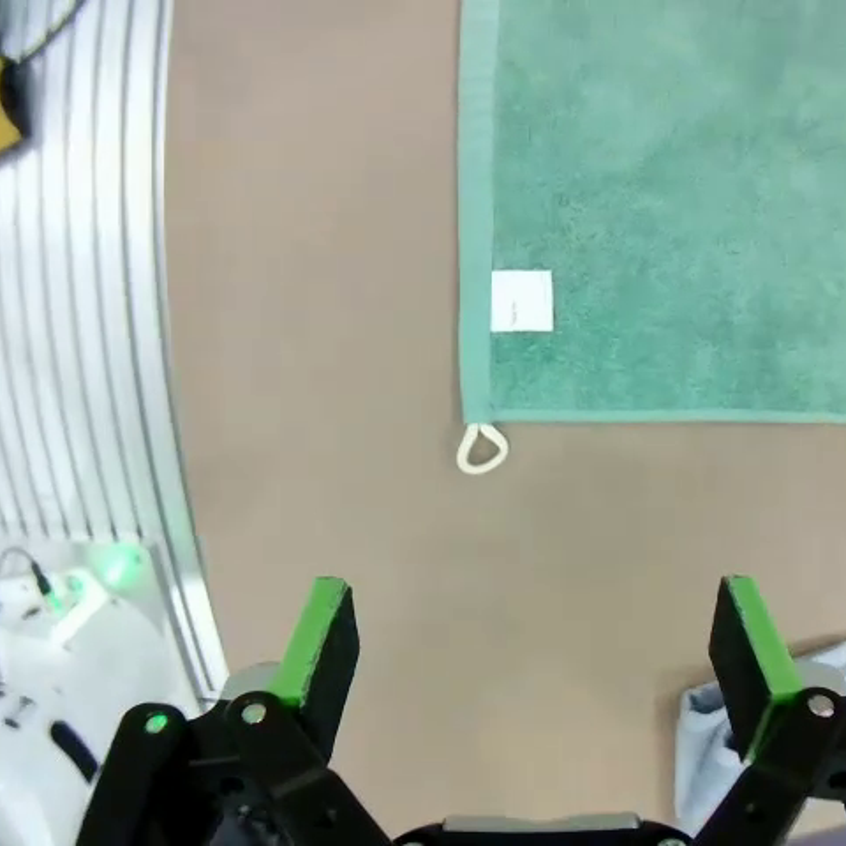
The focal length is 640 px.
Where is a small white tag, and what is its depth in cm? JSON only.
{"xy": [519, 291], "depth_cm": 33.0}
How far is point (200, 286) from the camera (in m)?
0.318
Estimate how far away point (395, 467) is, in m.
0.360
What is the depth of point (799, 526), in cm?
39.0
